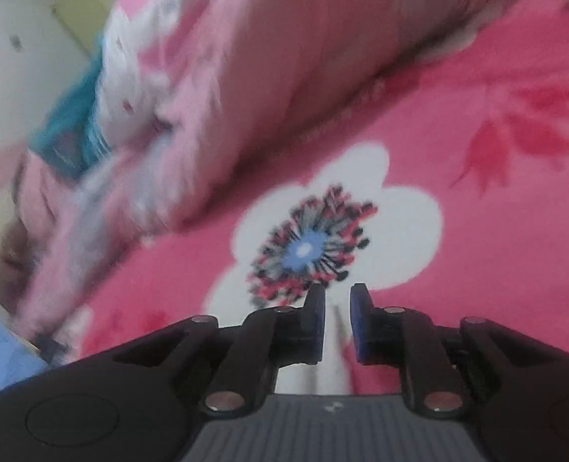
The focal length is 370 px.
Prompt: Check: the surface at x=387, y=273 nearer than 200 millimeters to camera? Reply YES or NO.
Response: NO.

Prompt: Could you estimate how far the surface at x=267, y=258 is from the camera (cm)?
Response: Approximately 35.8 centimeters.

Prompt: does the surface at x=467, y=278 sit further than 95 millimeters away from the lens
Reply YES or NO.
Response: YES.

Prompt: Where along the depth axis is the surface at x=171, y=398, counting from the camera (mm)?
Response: The depth is 59 millimeters.

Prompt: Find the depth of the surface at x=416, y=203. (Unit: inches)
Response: Looks like 10.3 inches.

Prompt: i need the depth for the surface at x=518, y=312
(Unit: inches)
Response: It's about 6.0 inches away.

